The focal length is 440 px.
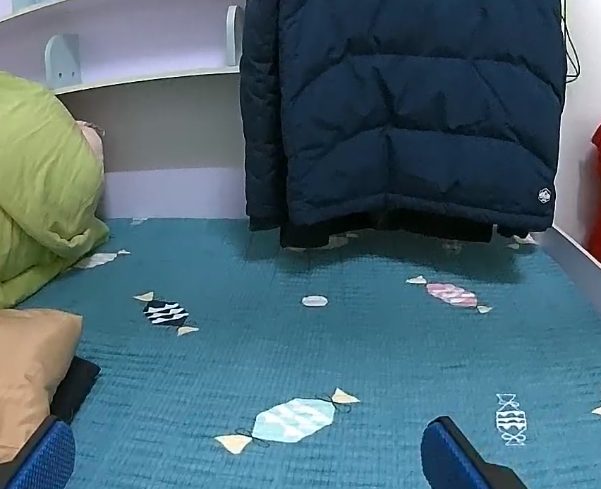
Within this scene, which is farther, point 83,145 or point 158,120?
point 158,120

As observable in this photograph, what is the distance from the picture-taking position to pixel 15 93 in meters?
0.739

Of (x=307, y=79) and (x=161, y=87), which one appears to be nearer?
(x=307, y=79)

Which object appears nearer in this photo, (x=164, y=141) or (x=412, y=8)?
(x=412, y=8)

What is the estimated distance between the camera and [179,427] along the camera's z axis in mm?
460

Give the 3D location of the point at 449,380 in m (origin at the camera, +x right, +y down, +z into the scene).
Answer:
(0.205, 0.176, 0.545)

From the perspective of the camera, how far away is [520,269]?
85.4 cm

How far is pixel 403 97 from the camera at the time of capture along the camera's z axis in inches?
27.13

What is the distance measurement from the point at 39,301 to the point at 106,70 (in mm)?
609

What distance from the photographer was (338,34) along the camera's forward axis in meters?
0.645

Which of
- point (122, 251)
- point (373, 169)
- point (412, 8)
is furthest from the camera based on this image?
point (122, 251)

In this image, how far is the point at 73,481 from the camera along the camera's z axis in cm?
36.9

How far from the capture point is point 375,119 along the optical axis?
711 mm

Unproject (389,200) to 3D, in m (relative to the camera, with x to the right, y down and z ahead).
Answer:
(0.160, -0.080, 0.772)

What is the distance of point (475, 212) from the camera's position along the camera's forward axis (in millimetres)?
714

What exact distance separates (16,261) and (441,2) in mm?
882

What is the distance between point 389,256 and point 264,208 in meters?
0.296

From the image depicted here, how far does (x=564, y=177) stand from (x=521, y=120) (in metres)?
0.609

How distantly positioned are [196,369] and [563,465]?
0.492 metres

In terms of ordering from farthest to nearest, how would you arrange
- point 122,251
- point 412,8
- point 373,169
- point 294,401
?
1. point 122,251
2. point 373,169
3. point 412,8
4. point 294,401

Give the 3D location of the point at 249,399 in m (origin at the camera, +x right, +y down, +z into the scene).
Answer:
(-0.061, 0.190, 0.514)

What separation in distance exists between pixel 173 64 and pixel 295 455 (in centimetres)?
89.6

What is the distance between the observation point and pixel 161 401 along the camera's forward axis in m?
0.502
